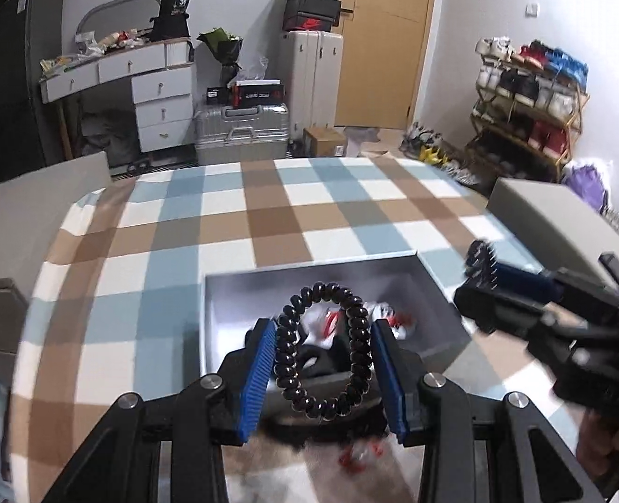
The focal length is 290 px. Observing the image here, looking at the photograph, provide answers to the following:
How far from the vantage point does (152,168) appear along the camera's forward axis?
4.742 ft

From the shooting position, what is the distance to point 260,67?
1393mm

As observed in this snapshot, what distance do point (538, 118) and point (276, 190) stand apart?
1440 millimetres

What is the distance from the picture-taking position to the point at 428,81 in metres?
1.97

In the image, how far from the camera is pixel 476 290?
114 mm

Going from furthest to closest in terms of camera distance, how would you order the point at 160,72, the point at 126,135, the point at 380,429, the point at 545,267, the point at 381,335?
the point at 126,135, the point at 160,72, the point at 545,267, the point at 380,429, the point at 381,335

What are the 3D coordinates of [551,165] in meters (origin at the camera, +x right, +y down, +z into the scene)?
(1.203, -0.443, 1.013)

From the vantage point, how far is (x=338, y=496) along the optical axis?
0.14m

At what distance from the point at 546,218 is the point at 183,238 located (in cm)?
55.8

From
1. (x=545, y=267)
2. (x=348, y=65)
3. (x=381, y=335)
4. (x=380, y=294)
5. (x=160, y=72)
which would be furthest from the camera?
(x=348, y=65)

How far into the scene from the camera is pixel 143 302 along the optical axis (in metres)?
0.25

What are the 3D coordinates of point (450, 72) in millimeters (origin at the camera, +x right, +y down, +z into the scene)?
(1060, -1387, 1699)

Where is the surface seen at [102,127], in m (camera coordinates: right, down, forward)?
(-1.297, -0.769, 1.322)

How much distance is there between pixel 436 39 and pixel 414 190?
2217mm

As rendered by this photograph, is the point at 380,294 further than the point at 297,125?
No

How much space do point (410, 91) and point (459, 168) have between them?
1.01m

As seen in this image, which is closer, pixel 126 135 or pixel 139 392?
pixel 139 392

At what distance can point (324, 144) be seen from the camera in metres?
1.39

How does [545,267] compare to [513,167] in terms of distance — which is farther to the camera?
[513,167]

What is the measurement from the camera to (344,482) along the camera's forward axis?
14.8cm

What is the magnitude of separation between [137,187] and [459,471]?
1.710 ft

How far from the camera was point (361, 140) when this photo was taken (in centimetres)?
190.0

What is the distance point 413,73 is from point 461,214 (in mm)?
2155
